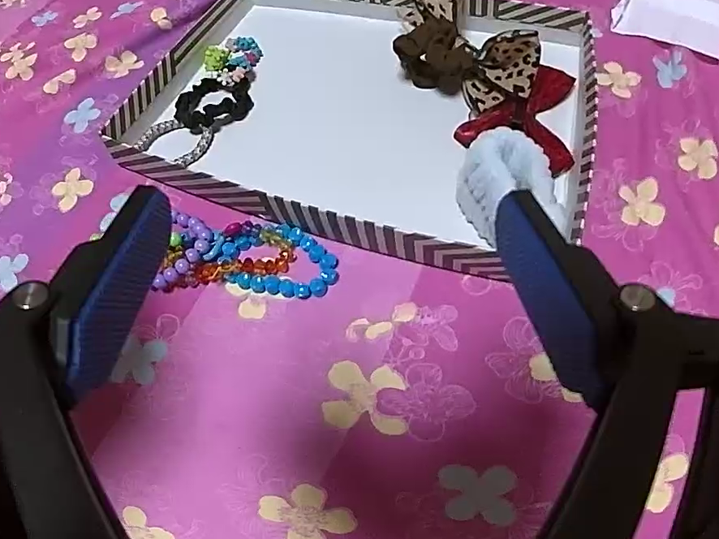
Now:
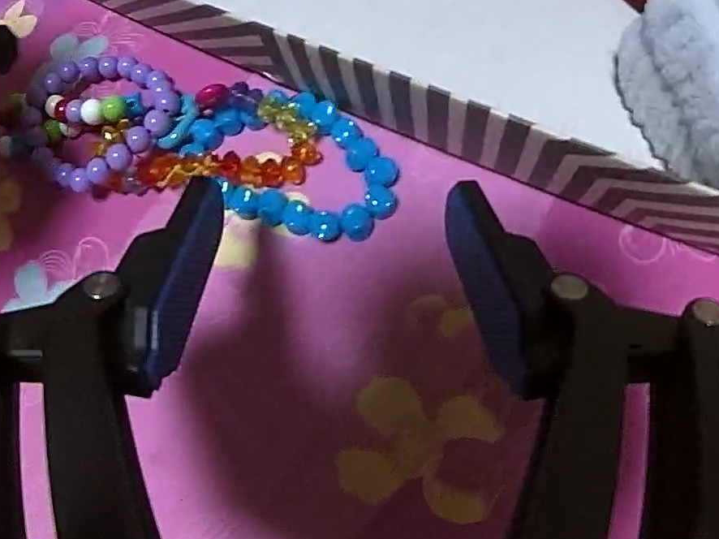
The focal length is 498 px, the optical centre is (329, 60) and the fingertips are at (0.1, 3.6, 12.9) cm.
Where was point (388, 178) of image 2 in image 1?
[332, 264]
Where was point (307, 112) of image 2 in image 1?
[286, 234]
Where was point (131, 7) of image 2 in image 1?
[168, 179]
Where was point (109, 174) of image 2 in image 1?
[178, 276]
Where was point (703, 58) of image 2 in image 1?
[489, 185]
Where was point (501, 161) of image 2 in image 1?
[388, 248]
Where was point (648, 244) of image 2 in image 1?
[479, 284]
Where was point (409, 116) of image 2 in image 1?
[339, 231]
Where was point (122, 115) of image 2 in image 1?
[179, 244]
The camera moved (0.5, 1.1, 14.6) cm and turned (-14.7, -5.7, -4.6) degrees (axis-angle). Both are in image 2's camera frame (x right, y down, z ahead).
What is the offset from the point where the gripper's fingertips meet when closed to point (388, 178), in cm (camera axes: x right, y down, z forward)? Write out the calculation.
Match in image 1: (332, 264)
Lens distortion: too large to triangulate
Depth by eye ≈ 14.7 cm
Right of the camera = (x - centre x) × depth / focal length = (388 - 329) × 14.7 / 498 = 1.7 cm
Down from the camera = (y - centre y) × depth / focal length = (178 - 60) × 14.7 / 498 = 3.5 cm
From the fingertips = (right, down, depth) - fingertips = (1.7, 3.5, 14.7) - (0.1, 3.6, 12.9) = (1.6, -0.1, 1.8) cm
Would the fingertips close on that exact spot? no
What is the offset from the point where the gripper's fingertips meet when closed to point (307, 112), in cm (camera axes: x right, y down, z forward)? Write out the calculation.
Match in image 1: (286, 234)
Lens distortion: too large to triangulate
Depth by eye ≈ 16.6 cm
Right of the camera = (x - centre x) × depth / focal length = (307 - 329) × 16.6 / 498 = -0.7 cm
Down from the camera = (y - centre y) × depth / focal length = (112 - 60) × 16.6 / 498 = 1.7 cm
From the fingertips = (right, down, depth) - fingertips = (-0.7, 1.7, 16.6) - (0.1, 3.6, 12.9) = (-0.8, -1.9, 3.7) cm
Would the fingertips close on that exact spot? no
